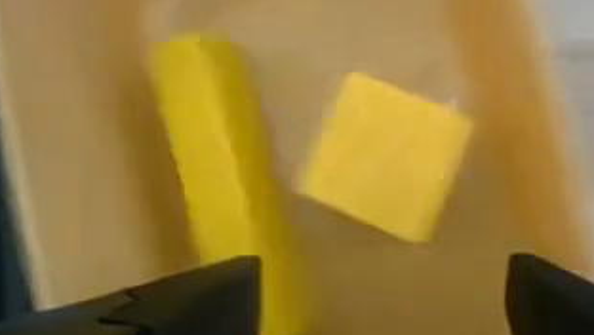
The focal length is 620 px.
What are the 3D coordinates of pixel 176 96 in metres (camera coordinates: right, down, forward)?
(-0.028, -0.017, 0.148)

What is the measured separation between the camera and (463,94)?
16.2 centimetres

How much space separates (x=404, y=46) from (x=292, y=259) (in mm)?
64

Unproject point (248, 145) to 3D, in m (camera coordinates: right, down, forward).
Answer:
(-0.012, -0.005, 0.154)

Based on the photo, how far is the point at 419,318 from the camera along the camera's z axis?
0.527 feet

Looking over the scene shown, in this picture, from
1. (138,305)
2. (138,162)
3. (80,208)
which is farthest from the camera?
(138,162)

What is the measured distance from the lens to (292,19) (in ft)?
0.554

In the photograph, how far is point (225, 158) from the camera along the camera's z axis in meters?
0.144

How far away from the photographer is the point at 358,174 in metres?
0.131

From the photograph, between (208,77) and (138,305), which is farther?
(208,77)

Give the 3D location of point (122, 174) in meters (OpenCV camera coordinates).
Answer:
(-0.040, 0.002, 0.146)

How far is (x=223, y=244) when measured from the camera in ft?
0.469

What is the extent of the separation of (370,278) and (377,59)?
5.9 cm

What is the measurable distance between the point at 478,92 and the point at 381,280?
0.056 meters

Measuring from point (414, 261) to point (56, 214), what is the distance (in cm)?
8.9

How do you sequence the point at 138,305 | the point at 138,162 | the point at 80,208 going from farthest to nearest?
the point at 138,162 → the point at 80,208 → the point at 138,305

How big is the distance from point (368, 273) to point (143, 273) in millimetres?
58

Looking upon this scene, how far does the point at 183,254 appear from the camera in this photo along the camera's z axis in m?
0.157

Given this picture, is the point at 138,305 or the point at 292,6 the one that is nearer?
the point at 138,305

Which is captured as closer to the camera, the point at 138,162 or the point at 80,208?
the point at 80,208

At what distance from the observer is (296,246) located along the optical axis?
0.163 m

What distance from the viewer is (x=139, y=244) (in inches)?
5.67

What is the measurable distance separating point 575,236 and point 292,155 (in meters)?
0.074
